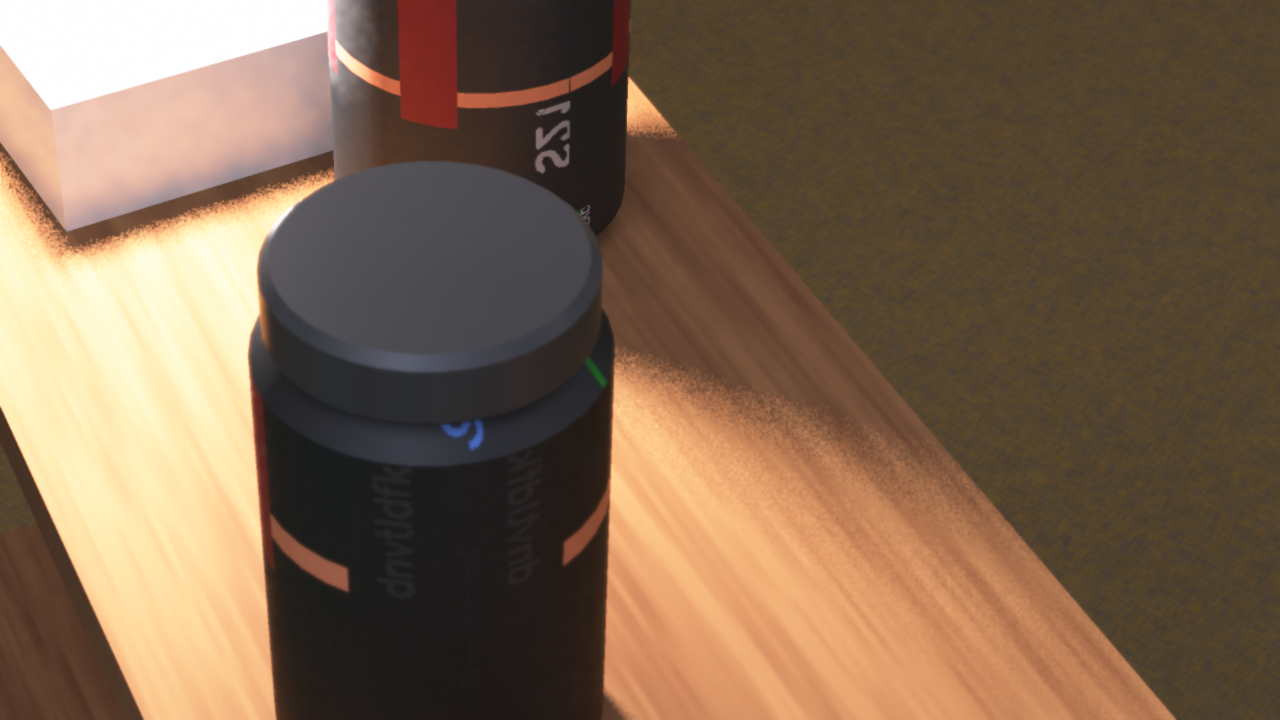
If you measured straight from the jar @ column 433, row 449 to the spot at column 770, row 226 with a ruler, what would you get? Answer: about 224.1cm
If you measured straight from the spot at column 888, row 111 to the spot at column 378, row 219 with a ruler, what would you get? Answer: about 240.9cm
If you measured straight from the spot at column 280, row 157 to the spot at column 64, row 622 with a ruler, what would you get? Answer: about 23.8cm
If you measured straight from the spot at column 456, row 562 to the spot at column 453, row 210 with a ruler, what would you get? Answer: about 6.1cm
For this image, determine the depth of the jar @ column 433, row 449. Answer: about 44.5cm
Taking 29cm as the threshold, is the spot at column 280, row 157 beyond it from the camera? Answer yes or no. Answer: yes
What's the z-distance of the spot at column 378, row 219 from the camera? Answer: about 46.3cm
